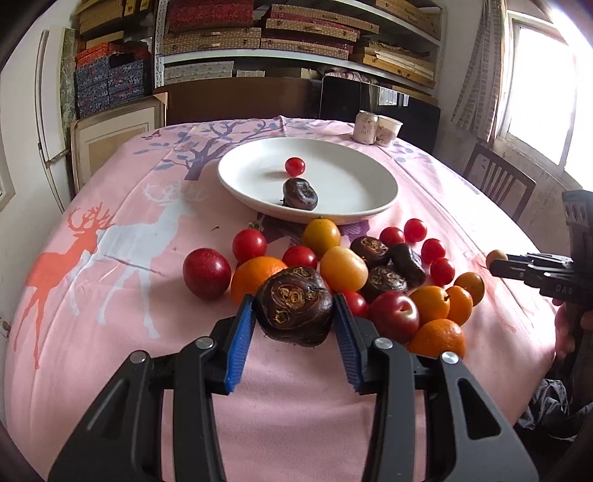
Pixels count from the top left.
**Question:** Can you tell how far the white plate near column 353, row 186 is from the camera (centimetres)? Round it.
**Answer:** Around 34 centimetres.

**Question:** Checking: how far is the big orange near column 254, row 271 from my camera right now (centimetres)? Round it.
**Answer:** That's 15 centimetres.

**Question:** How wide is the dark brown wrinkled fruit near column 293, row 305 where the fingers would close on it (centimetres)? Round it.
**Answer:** The dark brown wrinkled fruit near column 293, row 305: about 4 centimetres.

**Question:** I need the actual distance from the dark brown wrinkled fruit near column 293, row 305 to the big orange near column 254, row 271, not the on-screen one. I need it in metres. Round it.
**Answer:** Around 0.06 metres, point to point.

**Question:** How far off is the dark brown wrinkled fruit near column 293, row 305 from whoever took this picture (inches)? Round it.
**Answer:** 4 inches from the camera.

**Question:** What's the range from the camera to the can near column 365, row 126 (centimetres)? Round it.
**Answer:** 54 centimetres or so.

